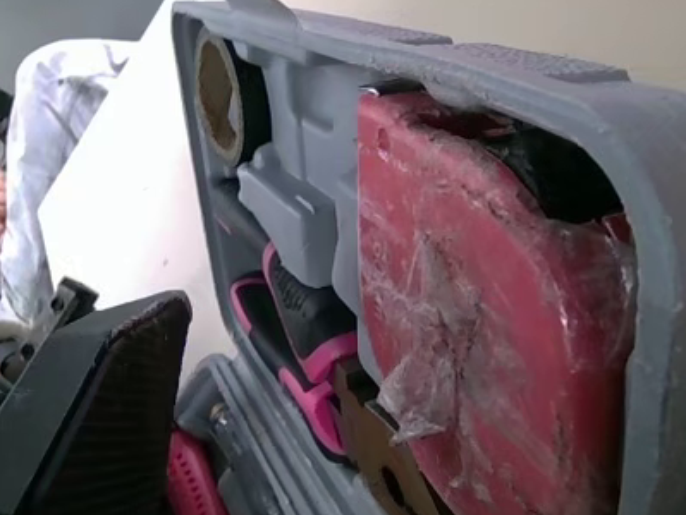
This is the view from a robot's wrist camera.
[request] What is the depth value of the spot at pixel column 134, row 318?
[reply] 0.084 m
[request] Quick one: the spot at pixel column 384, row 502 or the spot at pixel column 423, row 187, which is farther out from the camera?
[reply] the spot at pixel column 384, row 502
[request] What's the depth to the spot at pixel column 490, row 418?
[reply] 0.079 m
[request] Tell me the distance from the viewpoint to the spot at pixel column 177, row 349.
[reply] 0.100 m
